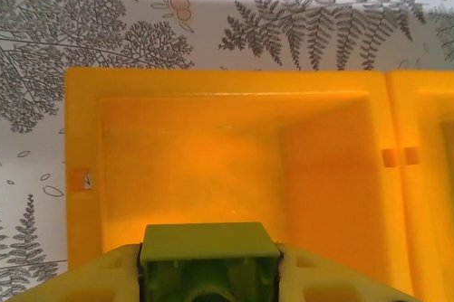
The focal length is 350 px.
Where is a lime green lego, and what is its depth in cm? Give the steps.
Position in the image: (210, 275)
Endpoints: (142, 287), (277, 287)
Span in pixels = 277 - 142 = 135 px
Real span ~ 2.8 cm
Distance = focal length * real span / span in pixels = 350 * 2.8 / 135 = 7.3 cm
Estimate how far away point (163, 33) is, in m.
0.201
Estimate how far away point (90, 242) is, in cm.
10.5
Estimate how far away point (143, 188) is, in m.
0.183
